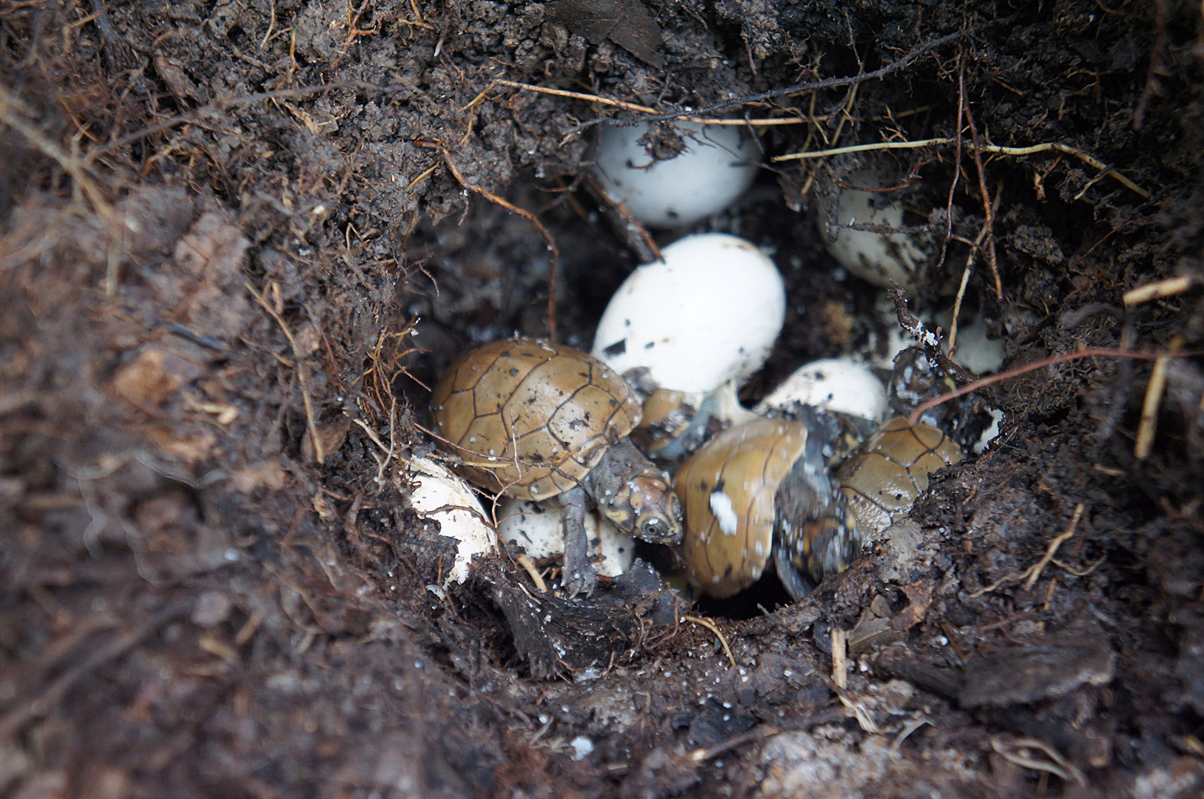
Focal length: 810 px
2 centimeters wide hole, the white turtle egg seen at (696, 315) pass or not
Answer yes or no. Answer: no
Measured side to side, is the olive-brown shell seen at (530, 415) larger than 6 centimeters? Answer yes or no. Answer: no
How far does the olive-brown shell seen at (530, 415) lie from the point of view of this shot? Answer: Approximately 16.7 centimeters.
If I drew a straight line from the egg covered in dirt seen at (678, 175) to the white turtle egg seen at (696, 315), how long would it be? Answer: It's about 3.3 centimeters.
